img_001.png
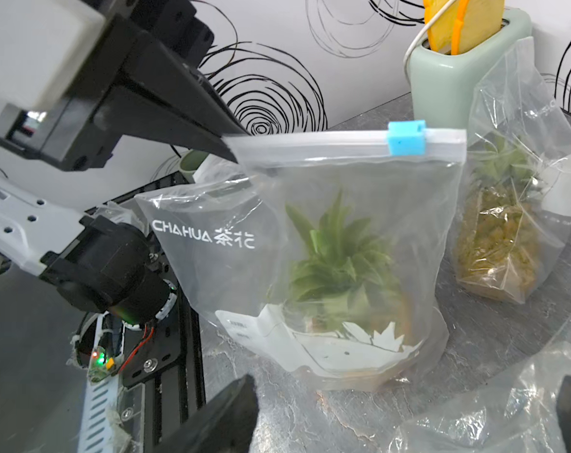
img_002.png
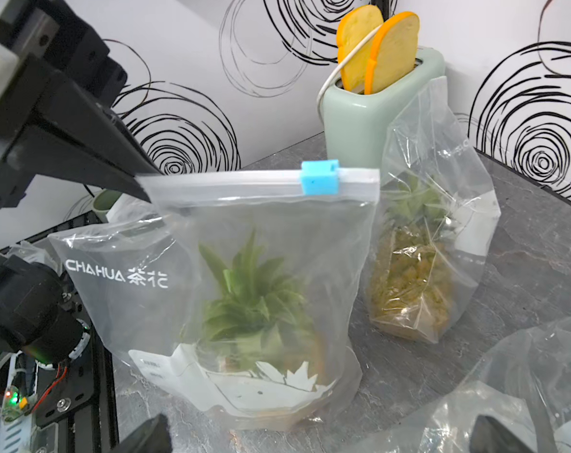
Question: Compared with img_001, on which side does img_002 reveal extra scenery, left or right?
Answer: right

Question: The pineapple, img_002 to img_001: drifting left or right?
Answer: right

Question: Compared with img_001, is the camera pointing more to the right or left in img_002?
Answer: right

